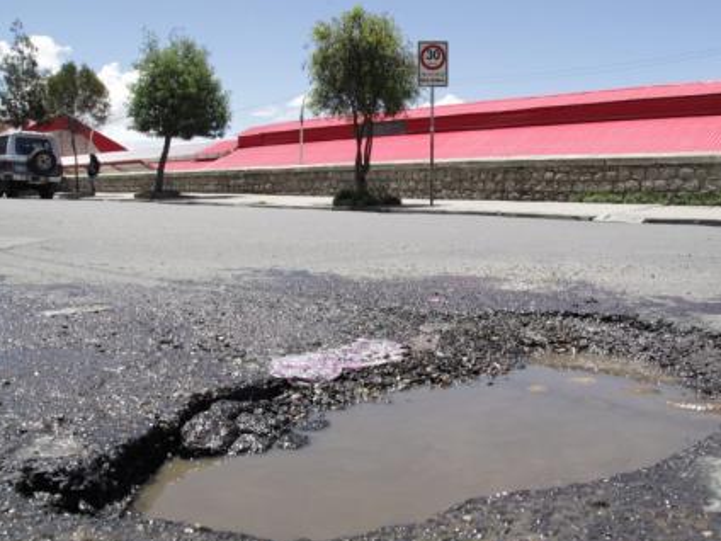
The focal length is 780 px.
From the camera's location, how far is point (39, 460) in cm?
254

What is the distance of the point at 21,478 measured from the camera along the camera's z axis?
2.42m

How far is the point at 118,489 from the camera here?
2477mm

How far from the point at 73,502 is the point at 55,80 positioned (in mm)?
50415

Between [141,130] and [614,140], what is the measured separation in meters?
16.5

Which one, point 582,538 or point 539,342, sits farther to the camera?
point 539,342

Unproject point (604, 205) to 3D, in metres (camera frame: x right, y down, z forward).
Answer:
(5.04, -1.35, 15.75)

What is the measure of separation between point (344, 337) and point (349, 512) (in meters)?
2.05

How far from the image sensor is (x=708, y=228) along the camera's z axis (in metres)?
11.2

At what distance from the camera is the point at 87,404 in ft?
10.3

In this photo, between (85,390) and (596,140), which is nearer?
(85,390)

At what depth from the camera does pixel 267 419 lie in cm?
307

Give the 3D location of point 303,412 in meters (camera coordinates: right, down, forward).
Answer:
(-0.23, 0.57, 3.17)

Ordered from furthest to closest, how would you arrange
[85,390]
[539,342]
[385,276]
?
[385,276] → [539,342] → [85,390]

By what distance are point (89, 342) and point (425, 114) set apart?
27.4 meters

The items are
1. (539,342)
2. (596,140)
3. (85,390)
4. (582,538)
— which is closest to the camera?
(582,538)

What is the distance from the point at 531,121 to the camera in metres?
27.0

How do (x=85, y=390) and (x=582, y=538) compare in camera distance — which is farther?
(x=85, y=390)

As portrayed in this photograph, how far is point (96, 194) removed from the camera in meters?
33.4

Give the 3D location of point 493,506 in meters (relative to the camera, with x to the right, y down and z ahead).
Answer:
(0.37, 0.66, 2.16)

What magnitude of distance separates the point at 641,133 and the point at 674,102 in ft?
5.63

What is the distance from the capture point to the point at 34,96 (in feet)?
140

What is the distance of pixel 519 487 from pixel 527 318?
251 cm
